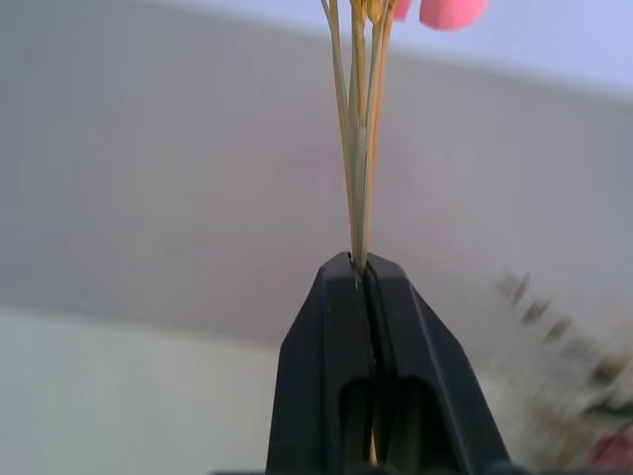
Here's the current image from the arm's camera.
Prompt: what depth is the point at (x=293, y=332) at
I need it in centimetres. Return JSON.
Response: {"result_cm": 7.1}

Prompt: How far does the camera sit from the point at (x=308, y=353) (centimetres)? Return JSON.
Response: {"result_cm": 6.7}

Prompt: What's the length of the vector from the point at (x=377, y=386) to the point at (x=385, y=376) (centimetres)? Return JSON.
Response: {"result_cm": 0.2}

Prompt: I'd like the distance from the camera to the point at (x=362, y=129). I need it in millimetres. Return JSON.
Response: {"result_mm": 83}

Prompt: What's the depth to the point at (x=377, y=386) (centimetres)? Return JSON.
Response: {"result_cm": 6.5}

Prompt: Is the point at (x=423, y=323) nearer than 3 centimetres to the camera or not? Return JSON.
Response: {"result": false}

